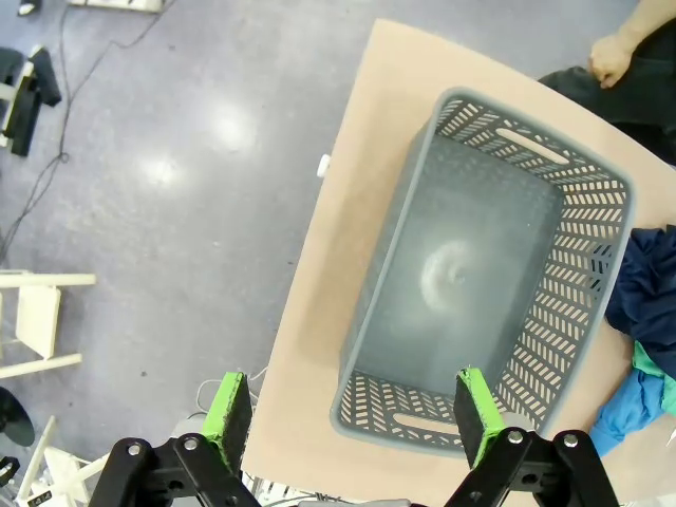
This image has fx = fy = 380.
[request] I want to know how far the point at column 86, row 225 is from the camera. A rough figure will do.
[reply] 1.3m.
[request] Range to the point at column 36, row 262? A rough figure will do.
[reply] 1.3m.
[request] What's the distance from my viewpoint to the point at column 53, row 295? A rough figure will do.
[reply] 1.1m.
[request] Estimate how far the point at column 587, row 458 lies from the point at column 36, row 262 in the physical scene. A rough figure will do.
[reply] 1.8m.
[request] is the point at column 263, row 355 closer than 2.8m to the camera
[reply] Yes.
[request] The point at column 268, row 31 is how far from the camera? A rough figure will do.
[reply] 1.2m.
